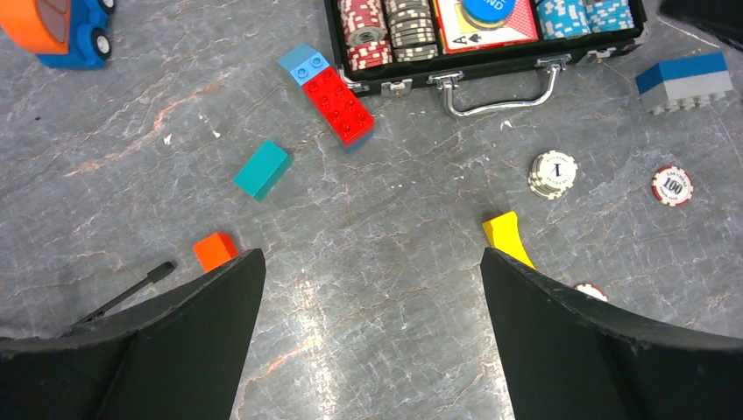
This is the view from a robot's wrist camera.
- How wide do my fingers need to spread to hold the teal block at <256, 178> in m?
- ~0.031 m
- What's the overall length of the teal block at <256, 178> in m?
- ~0.049 m
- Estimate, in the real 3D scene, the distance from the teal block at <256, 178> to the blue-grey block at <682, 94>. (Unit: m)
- ~0.402 m
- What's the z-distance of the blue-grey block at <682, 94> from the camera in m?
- ~0.352 m
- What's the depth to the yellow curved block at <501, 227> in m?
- ~0.343 m
